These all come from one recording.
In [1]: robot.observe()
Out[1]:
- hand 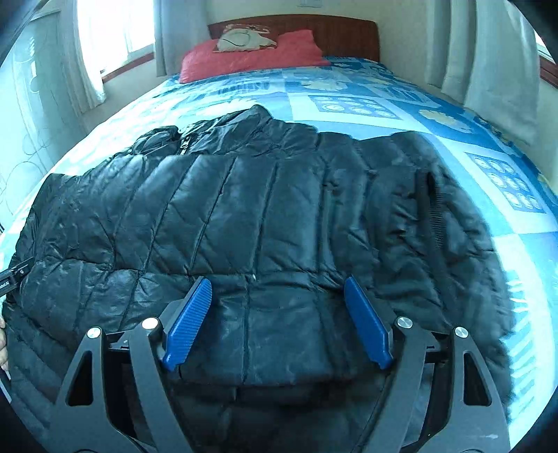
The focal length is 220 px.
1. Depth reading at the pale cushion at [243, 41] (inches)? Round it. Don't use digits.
thirty-three inches
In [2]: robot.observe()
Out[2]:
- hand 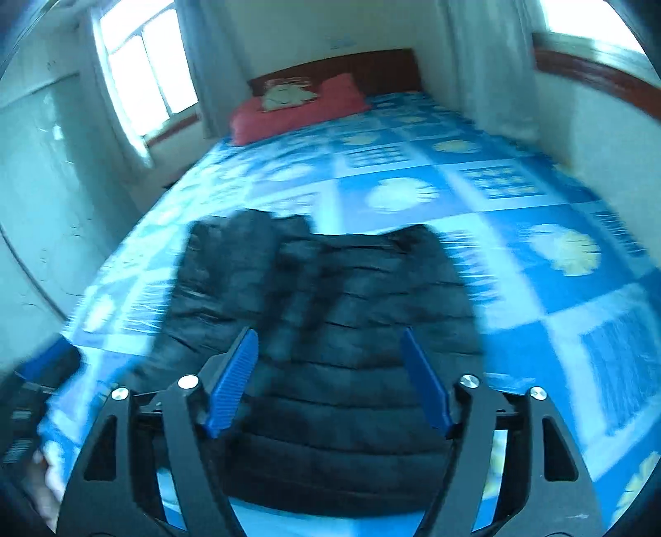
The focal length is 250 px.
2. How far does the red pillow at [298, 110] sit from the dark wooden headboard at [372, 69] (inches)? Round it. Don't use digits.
twenty-six inches
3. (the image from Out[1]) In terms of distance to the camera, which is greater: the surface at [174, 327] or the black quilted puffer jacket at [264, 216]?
the black quilted puffer jacket at [264, 216]
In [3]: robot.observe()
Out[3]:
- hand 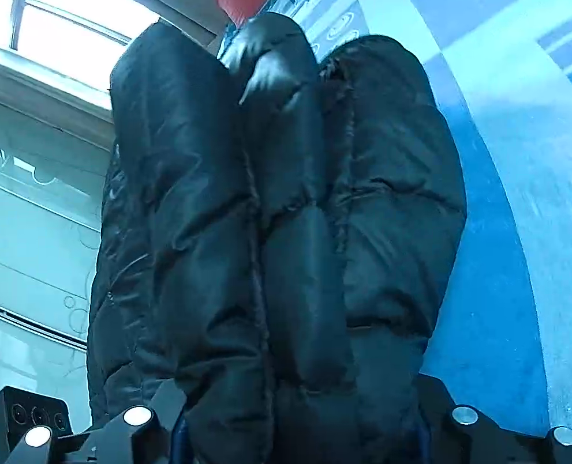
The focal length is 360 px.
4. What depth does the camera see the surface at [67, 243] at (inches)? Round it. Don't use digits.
eighty-one inches
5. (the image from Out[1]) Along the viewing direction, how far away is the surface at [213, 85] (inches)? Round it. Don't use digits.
twenty-six inches
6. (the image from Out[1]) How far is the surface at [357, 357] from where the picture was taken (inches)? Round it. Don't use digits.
three inches
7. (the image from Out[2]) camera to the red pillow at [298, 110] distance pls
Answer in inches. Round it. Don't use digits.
forty-nine inches
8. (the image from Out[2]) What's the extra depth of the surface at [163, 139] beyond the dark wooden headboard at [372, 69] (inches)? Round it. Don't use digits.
fourteen inches
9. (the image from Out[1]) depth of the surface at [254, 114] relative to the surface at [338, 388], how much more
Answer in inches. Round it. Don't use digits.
seven inches
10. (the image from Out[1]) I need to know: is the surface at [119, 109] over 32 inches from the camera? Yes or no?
yes
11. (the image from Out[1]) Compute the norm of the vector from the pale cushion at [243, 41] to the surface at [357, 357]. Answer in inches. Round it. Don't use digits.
fifty-two inches
